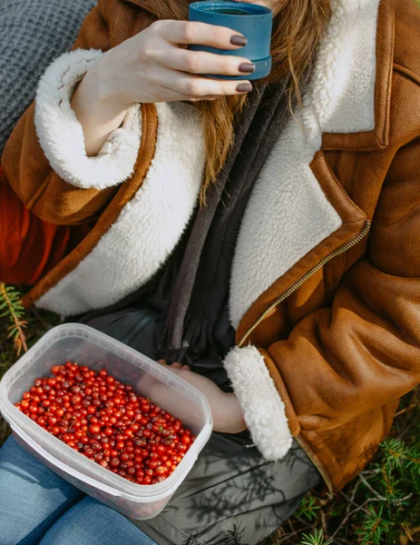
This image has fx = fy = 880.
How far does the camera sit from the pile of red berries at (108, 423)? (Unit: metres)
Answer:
Approximately 0.888 metres
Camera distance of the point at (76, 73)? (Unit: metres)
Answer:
Approximately 0.809 metres
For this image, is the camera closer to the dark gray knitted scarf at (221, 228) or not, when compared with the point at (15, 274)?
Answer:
Yes
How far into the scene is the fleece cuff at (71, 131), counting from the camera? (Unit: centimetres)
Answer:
Approximately 80.0 centimetres
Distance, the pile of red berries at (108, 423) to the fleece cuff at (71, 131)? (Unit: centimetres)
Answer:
Approximately 29.5 centimetres
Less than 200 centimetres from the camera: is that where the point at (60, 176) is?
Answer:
Yes
